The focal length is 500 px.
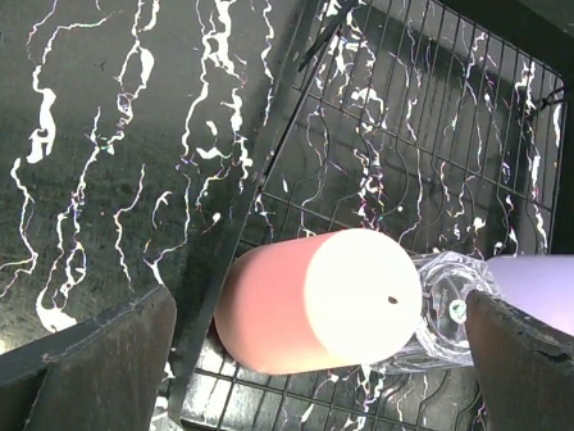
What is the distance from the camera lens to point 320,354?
0.732ft

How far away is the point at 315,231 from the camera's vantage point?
1.269ft

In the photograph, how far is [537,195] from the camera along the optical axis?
0.475 m

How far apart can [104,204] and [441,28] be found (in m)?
0.349

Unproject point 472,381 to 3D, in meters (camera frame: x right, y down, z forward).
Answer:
(0.155, 0.140, 0.402)

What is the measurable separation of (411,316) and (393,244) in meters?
0.034

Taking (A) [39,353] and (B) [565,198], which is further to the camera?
(B) [565,198]

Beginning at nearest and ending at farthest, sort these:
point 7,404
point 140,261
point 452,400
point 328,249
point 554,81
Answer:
point 7,404
point 328,249
point 140,261
point 452,400
point 554,81

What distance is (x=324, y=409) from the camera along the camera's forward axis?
0.357m

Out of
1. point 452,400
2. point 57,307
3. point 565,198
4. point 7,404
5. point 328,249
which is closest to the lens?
point 7,404

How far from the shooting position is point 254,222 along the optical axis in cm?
37.3

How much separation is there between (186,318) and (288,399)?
0.093 m

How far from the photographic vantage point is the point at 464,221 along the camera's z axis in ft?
1.435

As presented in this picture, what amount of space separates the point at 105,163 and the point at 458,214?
290 mm

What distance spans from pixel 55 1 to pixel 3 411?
14.20 inches

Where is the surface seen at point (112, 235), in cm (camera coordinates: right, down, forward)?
(-11.5, 1.3, 33.9)

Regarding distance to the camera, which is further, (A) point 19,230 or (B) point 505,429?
(A) point 19,230

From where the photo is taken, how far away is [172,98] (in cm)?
37.5

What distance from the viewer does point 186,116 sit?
1.232 ft

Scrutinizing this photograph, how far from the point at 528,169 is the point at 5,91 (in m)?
0.443

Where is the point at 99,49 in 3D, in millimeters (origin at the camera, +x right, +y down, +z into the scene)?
(-131, -116, 366)

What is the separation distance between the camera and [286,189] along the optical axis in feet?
1.272

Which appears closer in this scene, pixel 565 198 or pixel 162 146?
pixel 162 146
